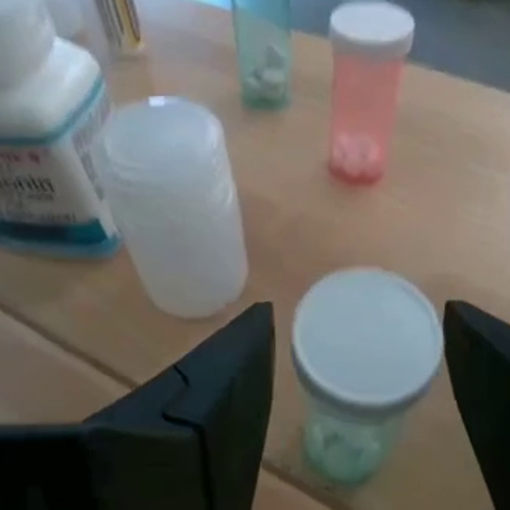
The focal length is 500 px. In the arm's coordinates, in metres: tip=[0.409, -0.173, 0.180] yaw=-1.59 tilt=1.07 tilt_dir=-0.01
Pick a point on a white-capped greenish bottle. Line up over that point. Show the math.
White-capped greenish bottle: at (367, 373)
Spot straight below the gripper: (368, 320)
Offset right in the picture ≈ -0.002 m
Offset up in the picture ≈ -0.021 m
Picture right, in the arm's axes = (cos(yaw), sin(yaw)) = (cos(-1.59), sin(-1.59)) = (-0.019, -1.000)
Picture up, in the arm's axes = (-sin(yaw), cos(yaw)) = (1.000, -0.019)
Move = offset right × picture right + offset up × picture up = -0.002 × (-0.019, -1.000) + (-0.021) × (1.000, -0.019) = (-0.021, 0.002) m
Target = tip + move = (0.409, -0.173) + (-0.021, 0.002) = (0.388, -0.171) m
Length of the move = √((-0.021)² + 0.002²) = 0.021 m
Lined up before moving (within 0.02 m)? 0.021 ≥ 0.02, so no
